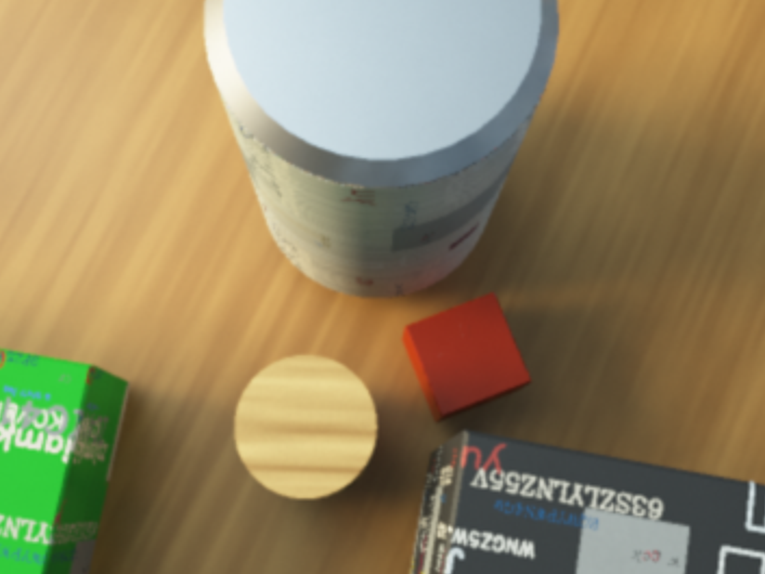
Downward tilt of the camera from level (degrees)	79
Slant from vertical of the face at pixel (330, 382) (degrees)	90
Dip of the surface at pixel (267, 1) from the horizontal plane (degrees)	0
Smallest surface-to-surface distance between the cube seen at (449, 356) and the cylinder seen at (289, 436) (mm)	16
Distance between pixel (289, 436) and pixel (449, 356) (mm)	58
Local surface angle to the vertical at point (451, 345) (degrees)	90
